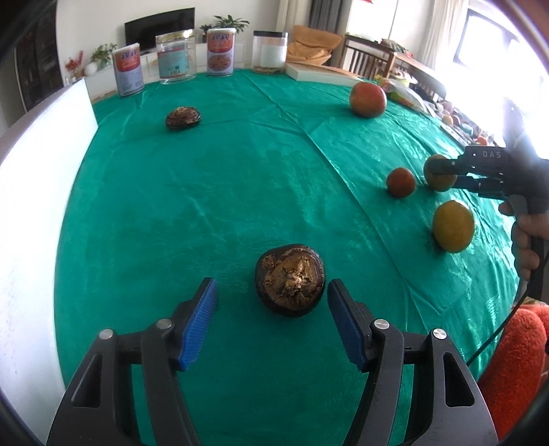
Query: Which vertical direction in the frame gets the white-filled jar over to the dark brown dried fruit at (290, 280)?
Result: down
Query: In this wrist-camera image, is the white-filled jar farther from the camera than the dark brown dried fruit at (290, 280) or closer to it?
Result: farther
Query: Is the gripper opening of 0.019 m wide enough to fit around the dark brown dried fruit at (290, 280)? Answer yes or no.
Result: no
